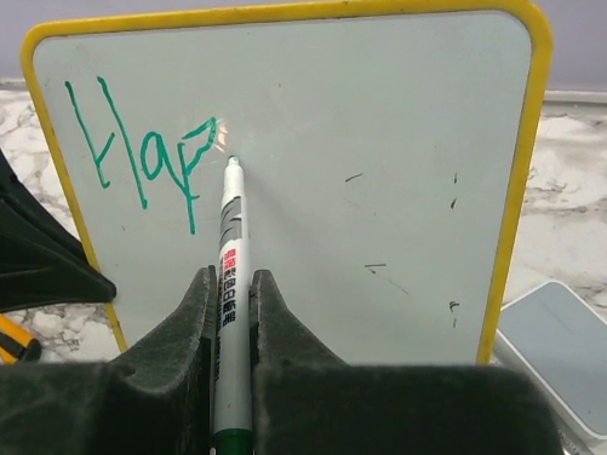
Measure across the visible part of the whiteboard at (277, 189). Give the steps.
Real size ≈ 21.0 cm
Endpoints: (70, 203), (526, 173)
Apparent size = sqrt((526 - 70)^2 + (203 - 173)^2) = 457 px
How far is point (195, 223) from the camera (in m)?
0.233
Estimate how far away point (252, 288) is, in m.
0.134
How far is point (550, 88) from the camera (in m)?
0.525
